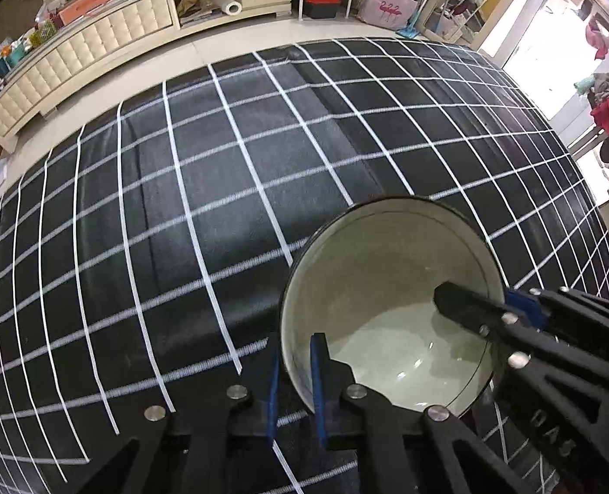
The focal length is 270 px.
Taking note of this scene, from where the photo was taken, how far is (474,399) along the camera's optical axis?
0.089 m

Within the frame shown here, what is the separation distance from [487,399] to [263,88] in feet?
1.039

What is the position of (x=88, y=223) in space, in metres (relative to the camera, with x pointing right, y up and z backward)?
(-0.169, 0.023, -0.159)

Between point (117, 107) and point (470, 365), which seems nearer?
point (470, 365)

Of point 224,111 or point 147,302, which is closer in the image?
point 147,302

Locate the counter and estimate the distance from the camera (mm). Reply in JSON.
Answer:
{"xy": [204, 195], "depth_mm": 172}

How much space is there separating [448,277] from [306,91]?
194mm

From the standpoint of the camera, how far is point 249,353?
141 mm

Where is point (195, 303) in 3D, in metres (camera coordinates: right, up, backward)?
(-0.065, -0.033, -0.148)

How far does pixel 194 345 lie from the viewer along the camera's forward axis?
0.457 feet

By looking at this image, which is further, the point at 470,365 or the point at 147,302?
the point at 147,302

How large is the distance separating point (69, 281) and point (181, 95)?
19.2 centimetres

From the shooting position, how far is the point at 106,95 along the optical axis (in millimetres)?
216

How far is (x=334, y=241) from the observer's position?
0.374ft

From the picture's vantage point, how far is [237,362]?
13.8 centimetres

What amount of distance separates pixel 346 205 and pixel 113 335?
180mm

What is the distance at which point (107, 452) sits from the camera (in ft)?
0.123

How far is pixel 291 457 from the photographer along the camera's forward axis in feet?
0.397
